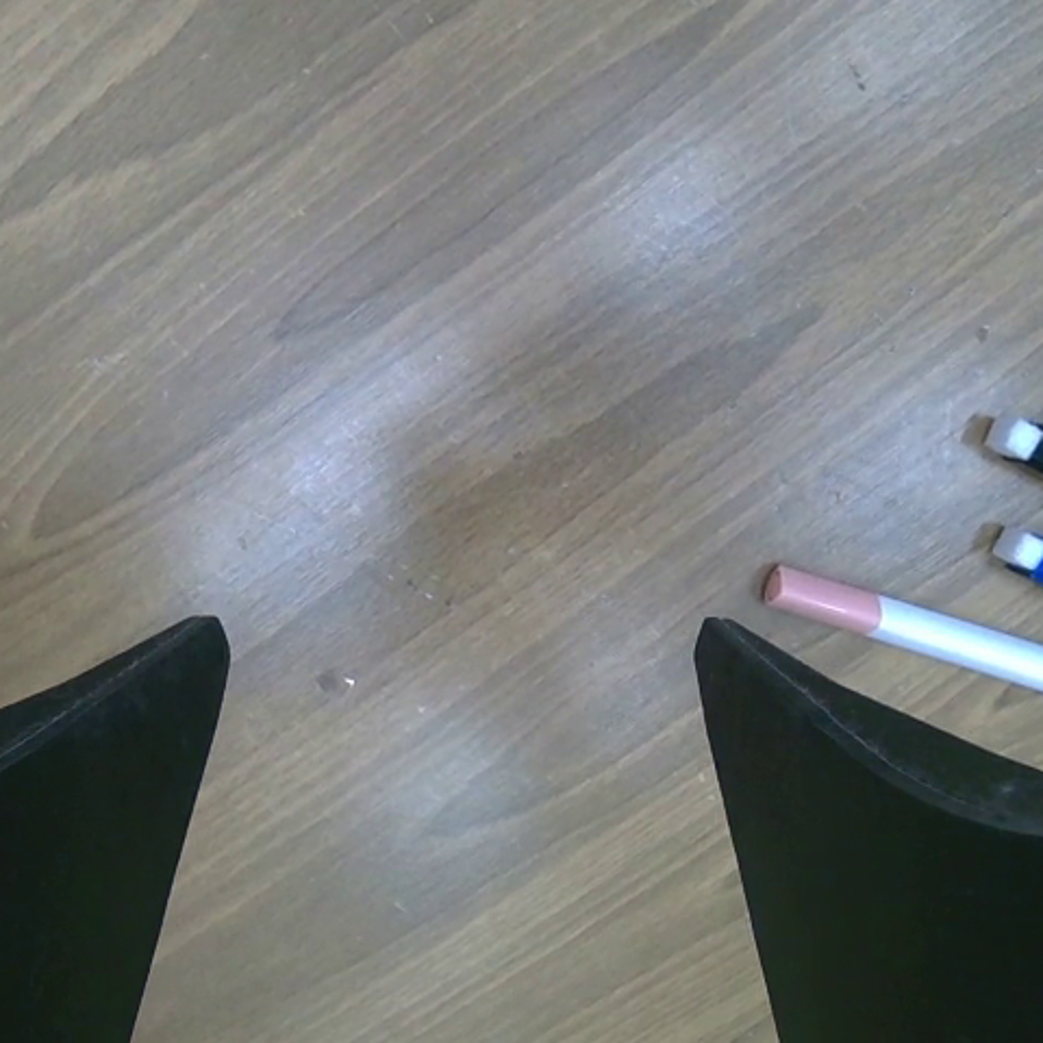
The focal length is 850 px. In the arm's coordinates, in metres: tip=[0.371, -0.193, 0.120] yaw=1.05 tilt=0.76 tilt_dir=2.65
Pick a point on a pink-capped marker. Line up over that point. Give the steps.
Pink-capped marker: at (968, 639)
Spot straight below the gripper: (480, 554)
Gap right in the picture ≈ 0.140 m
Gap up in the picture ≈ -0.023 m
Picture right, in the arm's axes = (cos(yaw), sin(yaw)) = (cos(1.05), sin(1.05)) = (0.498, 0.867)
Picture up, in the arm's axes = (-sin(yaw), cos(yaw)) = (-0.867, 0.498)
Move = gap right × picture right + gap up × picture up = 0.140 × (0.498, 0.867) + (-0.023) × (-0.867, 0.498) = (0.090, 0.110) m
New position = tip + move = (0.371, -0.193) + (0.090, 0.110) = (0.461, -0.083) m
Length of the move = √(0.090² + 0.110²) = 0.142 m
Lined up before moving (within 0.02 m)? 0.142 ≥ 0.02, so no
